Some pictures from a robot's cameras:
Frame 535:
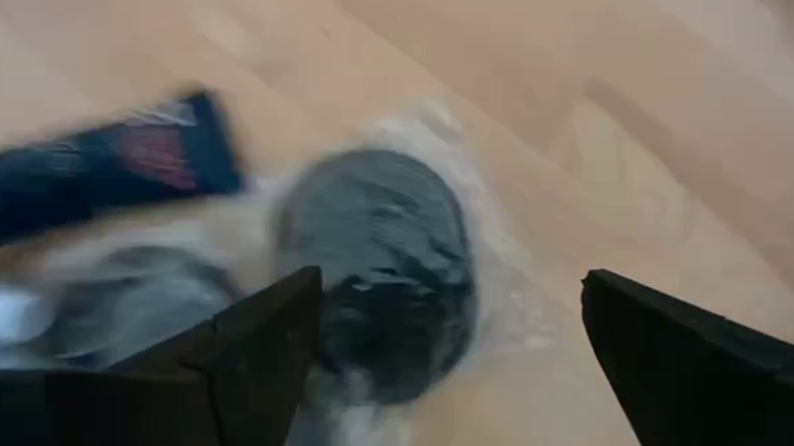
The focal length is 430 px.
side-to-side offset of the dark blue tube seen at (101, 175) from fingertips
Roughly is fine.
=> 113 millimetres to the left
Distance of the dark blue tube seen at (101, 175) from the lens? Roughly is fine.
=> 142 millimetres
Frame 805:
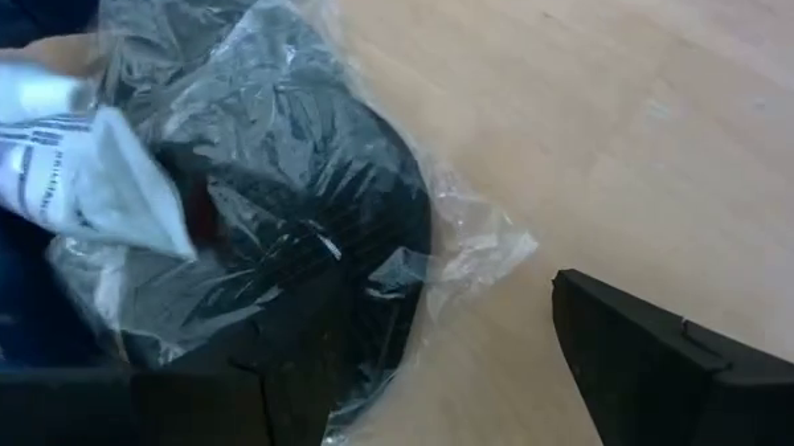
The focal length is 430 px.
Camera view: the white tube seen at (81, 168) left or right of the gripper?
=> left
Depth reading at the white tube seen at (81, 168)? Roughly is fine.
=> 112 millimetres
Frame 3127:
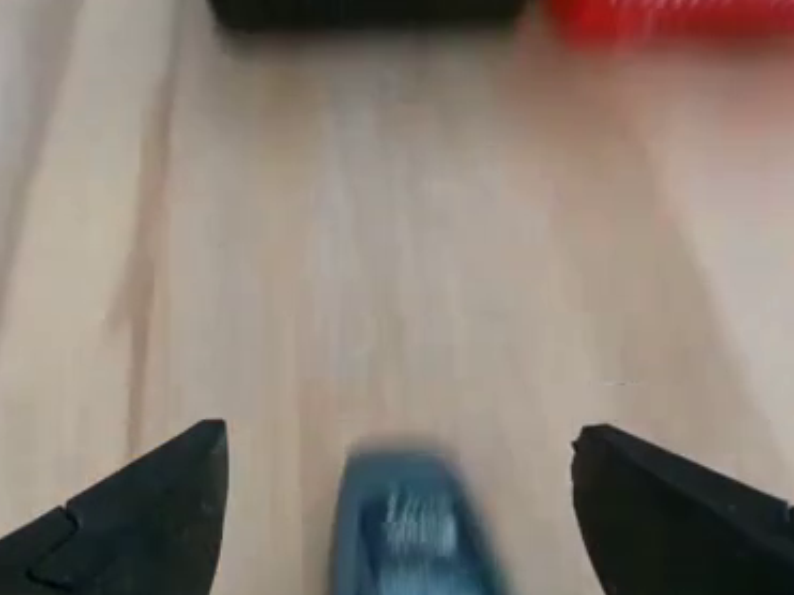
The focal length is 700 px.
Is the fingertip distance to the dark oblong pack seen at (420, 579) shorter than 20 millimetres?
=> no
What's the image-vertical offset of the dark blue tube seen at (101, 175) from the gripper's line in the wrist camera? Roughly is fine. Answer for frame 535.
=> 17 millimetres up
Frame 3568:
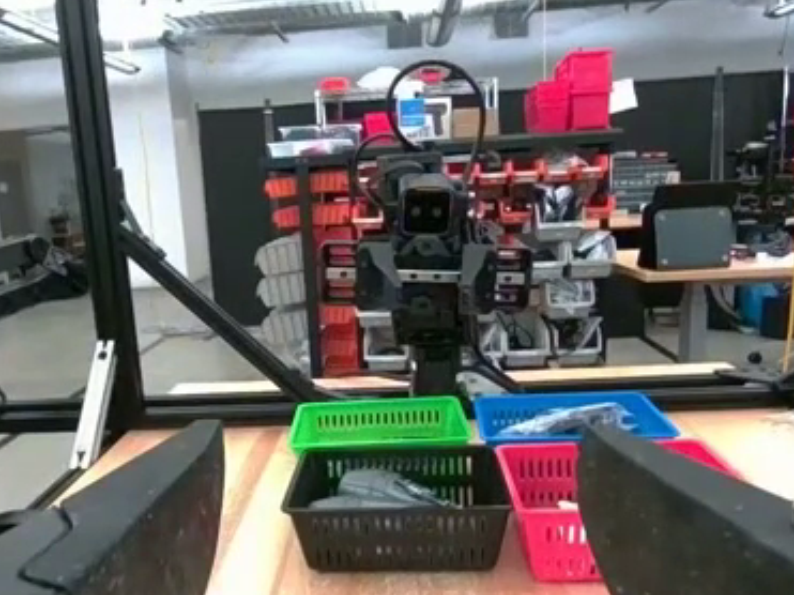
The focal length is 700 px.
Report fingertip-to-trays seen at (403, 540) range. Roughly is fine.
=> 358 millimetres
